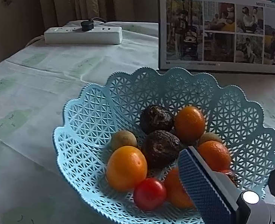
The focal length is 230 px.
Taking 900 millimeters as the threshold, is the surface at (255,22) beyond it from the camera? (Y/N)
N.
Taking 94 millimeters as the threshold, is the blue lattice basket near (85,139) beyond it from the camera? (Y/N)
Y.
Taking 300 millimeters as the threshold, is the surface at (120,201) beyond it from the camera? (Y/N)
N.
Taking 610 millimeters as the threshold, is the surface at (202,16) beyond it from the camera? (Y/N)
N.
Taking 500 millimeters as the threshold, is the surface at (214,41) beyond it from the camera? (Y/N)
N.
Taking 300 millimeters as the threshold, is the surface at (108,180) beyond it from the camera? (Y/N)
N.
